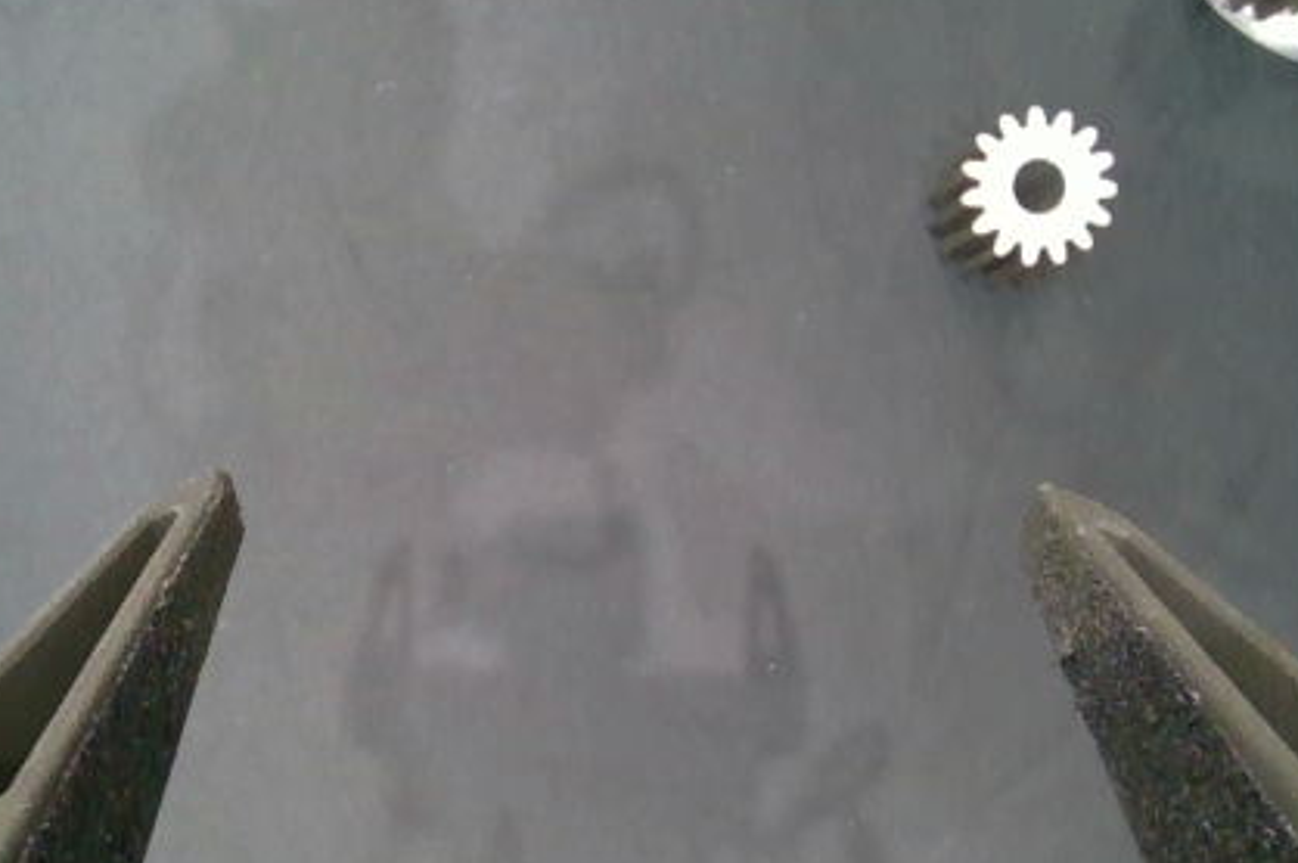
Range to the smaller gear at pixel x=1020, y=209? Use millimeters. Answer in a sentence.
From the lens, the smaller gear at pixel x=1020, y=209 is about 274 millimeters away.
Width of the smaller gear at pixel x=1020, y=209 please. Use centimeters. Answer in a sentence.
The real width of the smaller gear at pixel x=1020, y=209 is roughly 4 centimeters.
